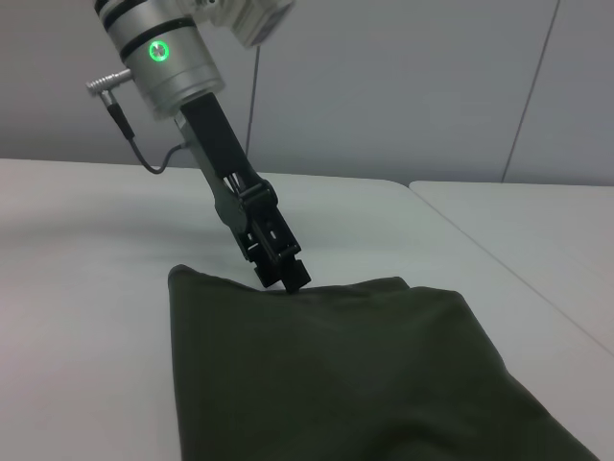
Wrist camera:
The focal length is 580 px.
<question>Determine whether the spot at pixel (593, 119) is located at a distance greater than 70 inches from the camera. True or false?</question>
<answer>false</answer>
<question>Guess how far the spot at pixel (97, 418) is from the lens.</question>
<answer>About 13.0 inches from the camera.</answer>
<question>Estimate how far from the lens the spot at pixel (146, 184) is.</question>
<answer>25.7 inches, roughly.</answer>
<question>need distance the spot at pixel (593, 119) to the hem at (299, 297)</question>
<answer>I'd say 25.9 inches.</answer>
